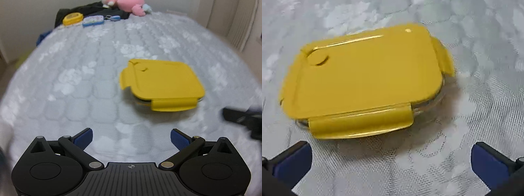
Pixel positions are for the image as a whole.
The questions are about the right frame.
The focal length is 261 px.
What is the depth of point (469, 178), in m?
0.27
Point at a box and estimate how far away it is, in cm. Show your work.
Pixel: (362, 81)
Edge pixels: (279, 101), (454, 66)
Span in the image = √((454 - 279)² + (101 - 66)²) = 178 px
Real span ≈ 23.2 cm
Distance from the camera = focal length · real span / span in the image = 261 · 23.2 / 178 = 34.0 cm
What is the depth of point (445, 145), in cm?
30.8
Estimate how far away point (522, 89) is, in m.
0.33
